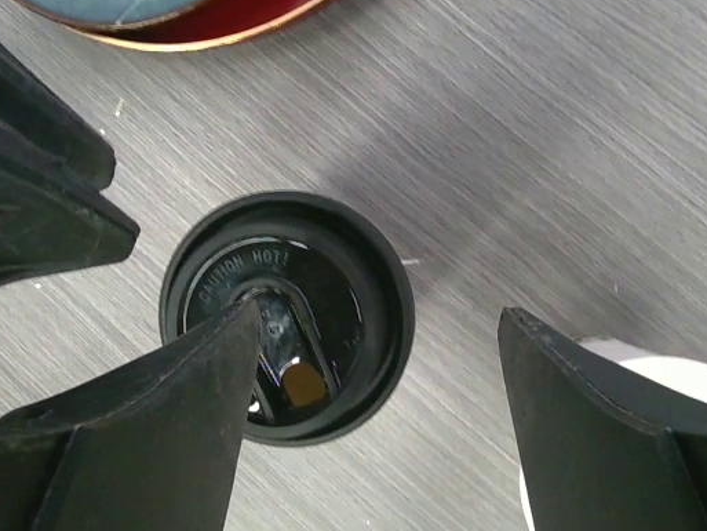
**Question:** Guess how far point x=560, y=7 is from the lens. Use a full sentence.
**Answer:** From the lens, point x=560, y=7 is about 10.5 inches away.

**Question:** Depth estimate for point x=561, y=471, please. Use a full sentence.
**Answer:** Point x=561, y=471 is at a depth of 3.8 inches.

**Question:** Depth of point x=494, y=422 from the viewer? Use a full sentence.
**Answer:** From the lens, point x=494, y=422 is about 11.2 inches away.

**Question:** Please tell me the depth of point x=656, y=495 as seen from the camera. Use a full sentence.
**Answer:** From where the picture was taken, point x=656, y=495 is about 2.5 inches away.

**Question:** Distance, point x=656, y=495 to point x=560, y=7? Use a full sentence.
**Answer:** In the real scene, point x=656, y=495 and point x=560, y=7 are separated by 10.5 inches, point to point.

**Question:** point x=567, y=155 or point x=367, y=400 nearer to camera
Use a full sentence.
**Answer:** Of point x=567, y=155 and point x=367, y=400, the camera is closer to point x=367, y=400.

**Question:** Along the viewing direction, how far away is point x=308, y=439? Use a full sentence.
**Answer:** The estimated depth of point x=308, y=439 from the camera is 7.0 inches.

